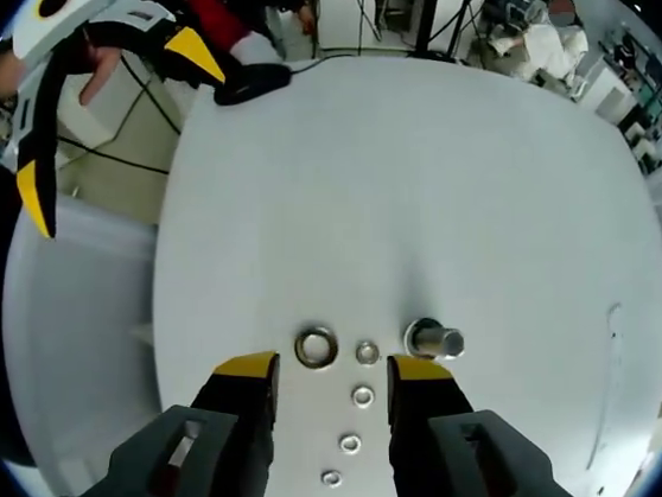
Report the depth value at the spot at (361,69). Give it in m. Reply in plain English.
Close to 0.292 meters.
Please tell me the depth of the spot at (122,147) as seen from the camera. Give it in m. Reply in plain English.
Depth: 1.086 meters.
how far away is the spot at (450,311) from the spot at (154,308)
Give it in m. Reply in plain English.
Close to 0.281 meters.
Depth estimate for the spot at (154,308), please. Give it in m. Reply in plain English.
0.204 meters, roughly.
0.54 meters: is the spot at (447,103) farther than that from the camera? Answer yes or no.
no
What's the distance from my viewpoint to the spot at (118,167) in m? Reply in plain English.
About 0.981 meters from the camera.
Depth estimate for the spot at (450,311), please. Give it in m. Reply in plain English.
That's 0.197 meters.
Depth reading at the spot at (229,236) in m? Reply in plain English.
The depth is 0.223 meters.
